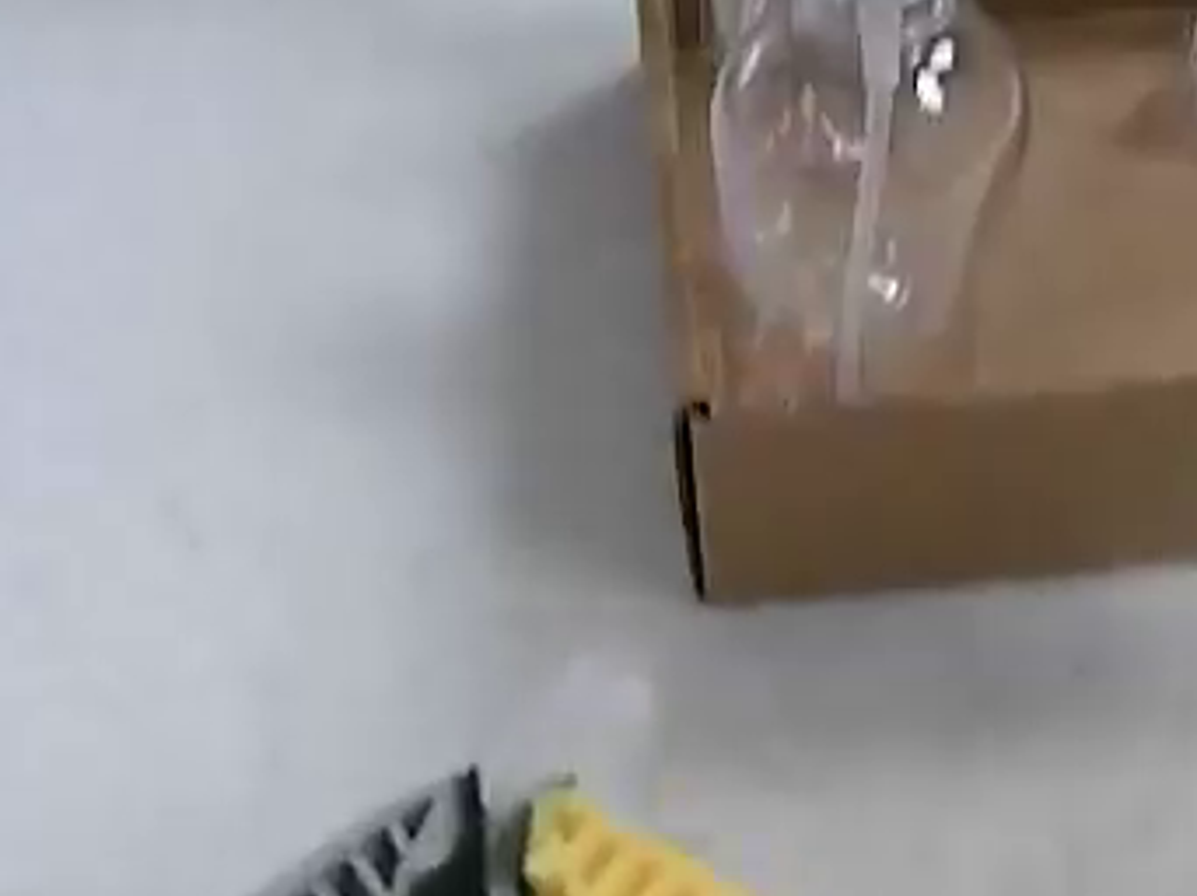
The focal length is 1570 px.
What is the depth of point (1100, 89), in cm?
33.2
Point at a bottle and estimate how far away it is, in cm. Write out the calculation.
Pixel: (869, 113)
Edge pixels: (743, 31), (999, 31)
Size in pixels = 999 - 743 = 256 px
Physical size ≈ 3.4 cm
Distance = focal length × physical size / size in pixels = 1570 × 3.4 / 256 = 20.9 cm
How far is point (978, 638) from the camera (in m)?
0.259
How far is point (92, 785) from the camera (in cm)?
25.8
